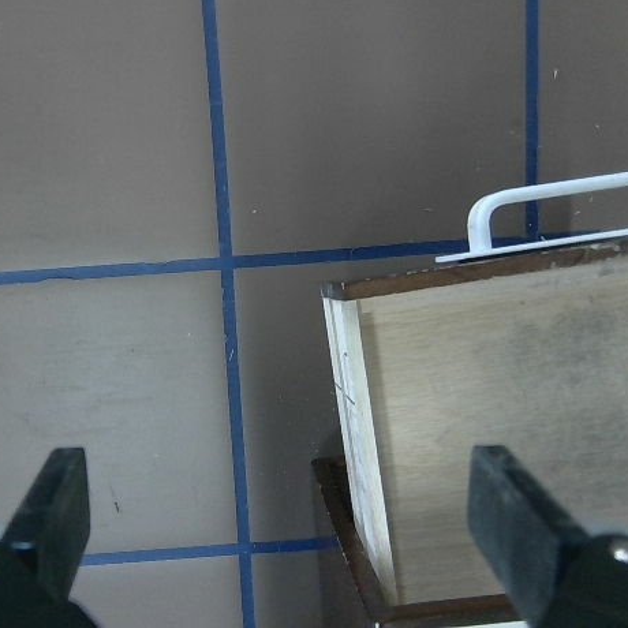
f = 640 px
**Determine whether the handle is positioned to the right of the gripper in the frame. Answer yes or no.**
yes

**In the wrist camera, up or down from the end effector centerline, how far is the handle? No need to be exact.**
up: 61 millimeters

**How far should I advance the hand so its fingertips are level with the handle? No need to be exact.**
208 millimeters

